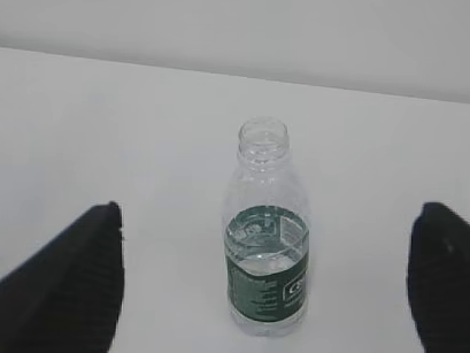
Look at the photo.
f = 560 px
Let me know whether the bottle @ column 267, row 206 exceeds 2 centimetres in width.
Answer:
yes
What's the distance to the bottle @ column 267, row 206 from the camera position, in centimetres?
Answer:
Close to 34.7 centimetres.
